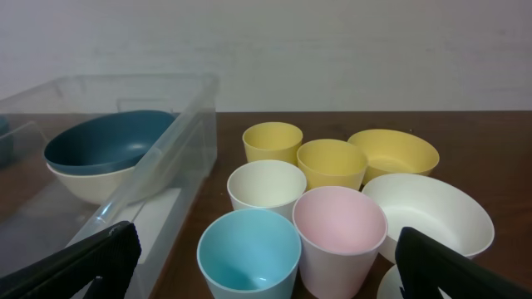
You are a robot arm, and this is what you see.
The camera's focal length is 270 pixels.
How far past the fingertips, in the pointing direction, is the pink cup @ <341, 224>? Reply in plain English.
About 13.5 centimetres along the axis.

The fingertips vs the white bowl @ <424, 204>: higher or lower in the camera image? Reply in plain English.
The fingertips are lower in the camera image.

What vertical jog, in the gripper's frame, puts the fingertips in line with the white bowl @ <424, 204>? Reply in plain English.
Shift 12.4 centimetres down.

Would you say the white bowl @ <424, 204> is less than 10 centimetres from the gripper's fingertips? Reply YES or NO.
NO

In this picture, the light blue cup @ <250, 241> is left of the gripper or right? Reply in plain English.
The light blue cup @ <250, 241>? left.

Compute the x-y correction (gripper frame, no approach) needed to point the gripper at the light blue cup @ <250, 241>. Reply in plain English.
Shift 1.2 centimetres left and 10.7 centimetres down.

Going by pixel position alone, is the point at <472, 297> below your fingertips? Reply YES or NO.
YES.

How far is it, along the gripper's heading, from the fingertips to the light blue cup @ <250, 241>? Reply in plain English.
That'd be 11.5 centimetres.

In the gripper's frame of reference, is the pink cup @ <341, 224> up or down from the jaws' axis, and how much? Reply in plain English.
Shift 10.4 centimetres down.

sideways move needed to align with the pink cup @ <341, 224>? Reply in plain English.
7.4 centimetres right, more or less.

